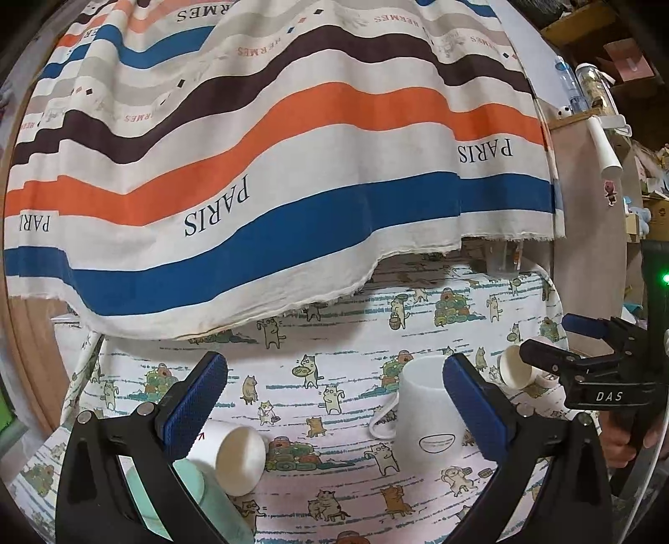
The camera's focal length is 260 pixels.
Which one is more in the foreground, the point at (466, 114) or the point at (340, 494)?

The point at (340, 494) is nearer the lens.

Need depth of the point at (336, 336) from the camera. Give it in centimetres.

Depth: 38 centimetres.

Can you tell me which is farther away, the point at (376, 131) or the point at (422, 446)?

The point at (376, 131) is deeper.

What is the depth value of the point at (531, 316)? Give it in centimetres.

That's 41 centimetres.

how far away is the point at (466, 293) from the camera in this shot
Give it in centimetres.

40 centimetres, roughly.

